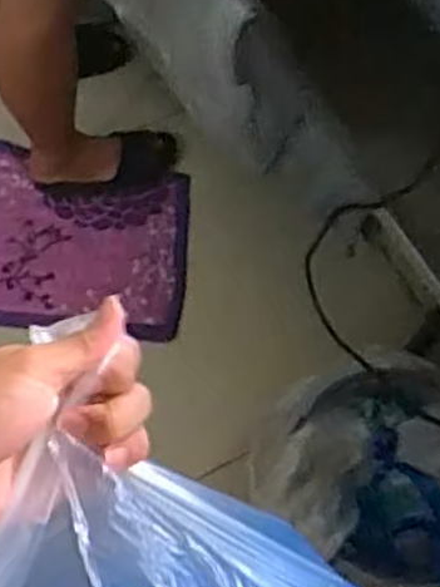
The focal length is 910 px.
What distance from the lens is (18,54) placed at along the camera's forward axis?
5.136 ft

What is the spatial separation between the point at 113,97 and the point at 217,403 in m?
0.626

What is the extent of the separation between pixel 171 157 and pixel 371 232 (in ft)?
1.600

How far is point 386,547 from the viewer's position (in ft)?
3.633

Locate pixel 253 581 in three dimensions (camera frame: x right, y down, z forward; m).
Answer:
(0.016, 0.143, 0.474)

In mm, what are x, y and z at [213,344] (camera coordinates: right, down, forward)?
(-11, 78, 1443)

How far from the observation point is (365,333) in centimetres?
130.7

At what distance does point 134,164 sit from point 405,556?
2.640 feet

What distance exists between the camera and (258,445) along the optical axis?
4.149 feet

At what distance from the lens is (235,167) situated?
156.1 centimetres

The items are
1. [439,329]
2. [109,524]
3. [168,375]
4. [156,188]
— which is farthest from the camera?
[156,188]

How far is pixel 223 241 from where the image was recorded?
4.990 feet

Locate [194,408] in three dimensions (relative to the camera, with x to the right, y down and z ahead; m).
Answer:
(-0.038, 0.168, 1.370)

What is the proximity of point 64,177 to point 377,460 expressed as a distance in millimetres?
736

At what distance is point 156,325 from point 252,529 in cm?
100.2

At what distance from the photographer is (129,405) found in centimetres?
45.4

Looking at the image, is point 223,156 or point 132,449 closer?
point 132,449

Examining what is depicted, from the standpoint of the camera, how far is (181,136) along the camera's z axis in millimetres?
1603

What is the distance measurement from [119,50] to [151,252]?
43.4 cm

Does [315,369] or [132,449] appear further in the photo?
[315,369]

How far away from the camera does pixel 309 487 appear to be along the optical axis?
3.694 feet

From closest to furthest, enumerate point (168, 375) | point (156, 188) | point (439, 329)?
point (439, 329) < point (168, 375) < point (156, 188)

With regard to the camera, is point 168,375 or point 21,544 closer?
point 21,544
